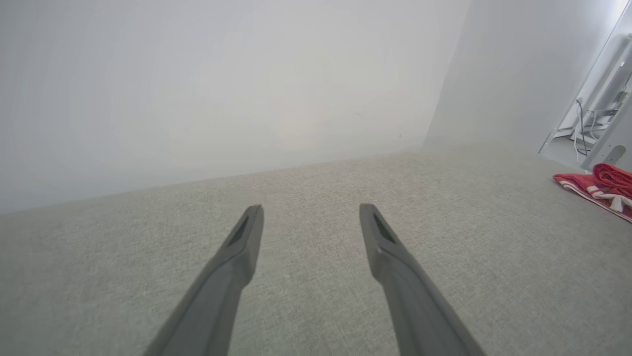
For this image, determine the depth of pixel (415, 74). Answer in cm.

56.3 centimeters

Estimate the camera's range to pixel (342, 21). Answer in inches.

16.9 inches

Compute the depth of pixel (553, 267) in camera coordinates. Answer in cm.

21.5 centimeters

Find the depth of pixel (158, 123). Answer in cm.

39.2 centimeters

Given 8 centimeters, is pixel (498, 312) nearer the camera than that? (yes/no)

no

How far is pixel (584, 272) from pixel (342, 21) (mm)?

468 millimeters

